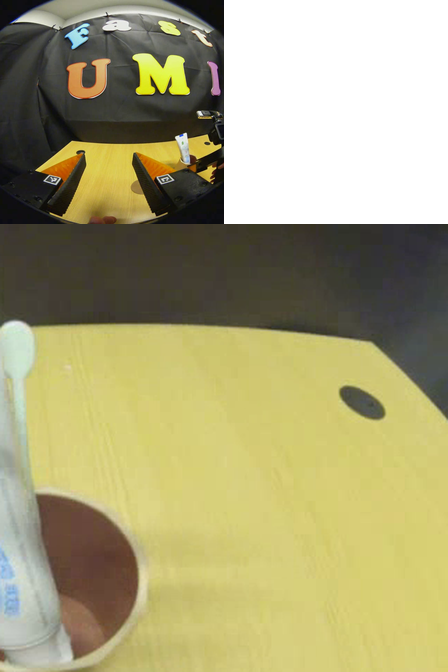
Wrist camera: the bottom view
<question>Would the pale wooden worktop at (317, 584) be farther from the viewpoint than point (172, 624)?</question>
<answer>Yes</answer>
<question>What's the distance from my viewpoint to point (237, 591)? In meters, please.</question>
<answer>0.244</answer>
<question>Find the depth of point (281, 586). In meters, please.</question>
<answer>0.257</answer>
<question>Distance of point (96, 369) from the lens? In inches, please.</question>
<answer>14.3</answer>
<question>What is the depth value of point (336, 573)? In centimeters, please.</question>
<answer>27.8</answer>
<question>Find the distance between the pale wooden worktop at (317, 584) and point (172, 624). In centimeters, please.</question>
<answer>9.8</answer>
